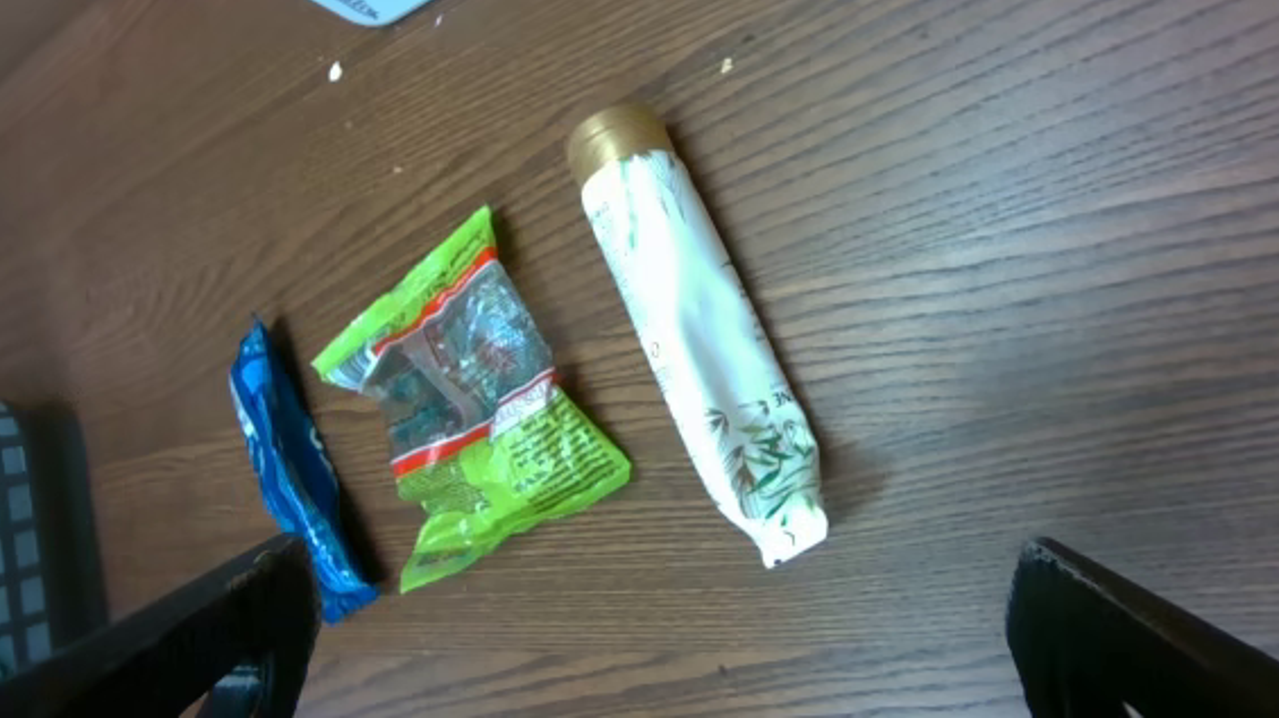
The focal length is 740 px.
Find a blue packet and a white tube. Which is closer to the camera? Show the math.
Blue packet: pixel (290, 467), depth ≈ 45.2 cm
White tube: pixel (734, 404), depth ≈ 30.0 cm
Compare the depths: 30.0 < 45.2
Closer to the camera: white tube
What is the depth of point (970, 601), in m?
0.30
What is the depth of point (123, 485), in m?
0.60
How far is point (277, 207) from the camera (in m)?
0.50
